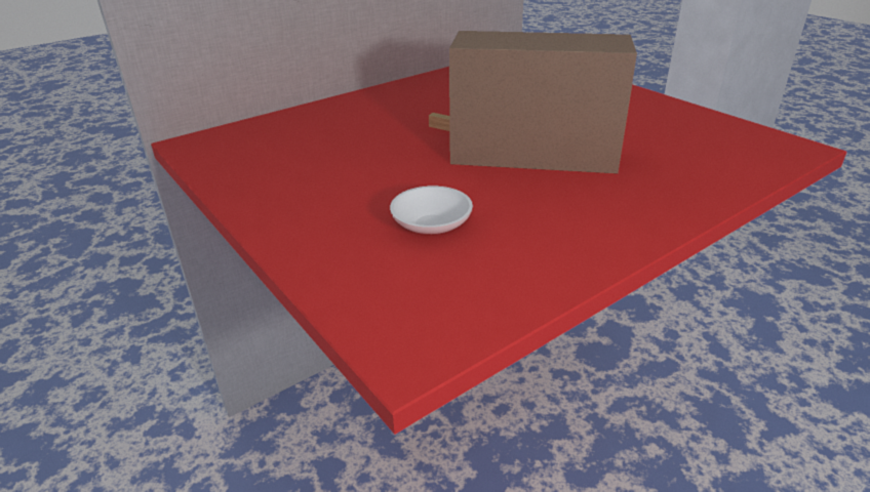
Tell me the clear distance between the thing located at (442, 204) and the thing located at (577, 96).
approximately 5 in
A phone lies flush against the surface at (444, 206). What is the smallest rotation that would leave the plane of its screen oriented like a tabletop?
approximately 34 degrees
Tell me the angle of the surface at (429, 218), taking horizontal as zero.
approximately 2 degrees
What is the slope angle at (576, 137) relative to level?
approximately 90 degrees
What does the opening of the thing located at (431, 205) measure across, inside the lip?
approximately 4 in
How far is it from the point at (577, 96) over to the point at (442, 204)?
approximately 10 in
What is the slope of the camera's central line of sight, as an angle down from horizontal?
approximately 34 degrees
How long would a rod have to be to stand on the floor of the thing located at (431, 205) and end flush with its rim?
approximately 1 in
